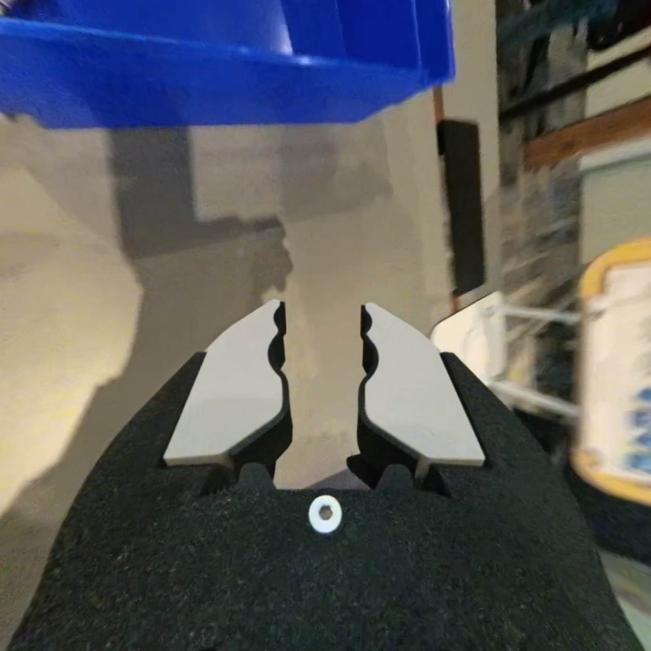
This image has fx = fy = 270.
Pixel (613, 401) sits 13 inches from the camera.
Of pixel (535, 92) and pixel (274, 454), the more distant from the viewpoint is pixel (535, 92).
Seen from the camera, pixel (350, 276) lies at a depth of 12 inches.
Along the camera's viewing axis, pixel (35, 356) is 7 inches out.
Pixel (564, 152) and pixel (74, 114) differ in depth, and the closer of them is pixel (74, 114).
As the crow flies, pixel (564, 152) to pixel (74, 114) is 101 inches.
